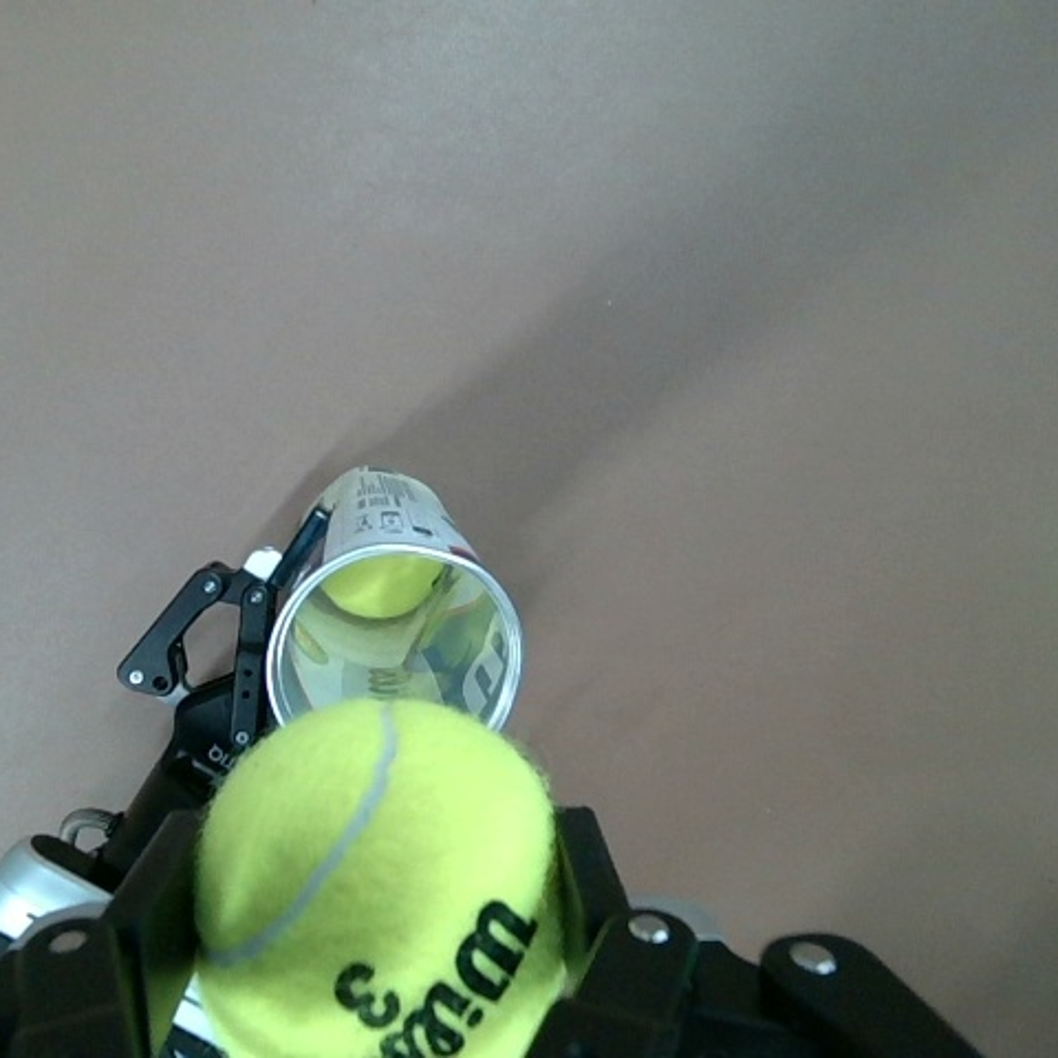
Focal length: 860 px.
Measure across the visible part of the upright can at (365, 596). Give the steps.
Physical span ≈ 6.4 cm
Opposite edges: (286, 595), (511, 600)
Span in pixels = √((511 - 286)² + (600 - 595)²) = 225 px
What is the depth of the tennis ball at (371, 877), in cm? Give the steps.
Physical span ≈ 5.5 cm
Opposite edges: (195, 877), (554, 877)
Span in pixels = 554 - 195 = 359 px
Distance = focal length × physical span / span in pixels = 860 × 5.5 / 359 = 13.2 cm
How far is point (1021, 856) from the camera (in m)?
0.533
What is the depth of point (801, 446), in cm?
46.1
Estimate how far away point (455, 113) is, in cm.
41.0
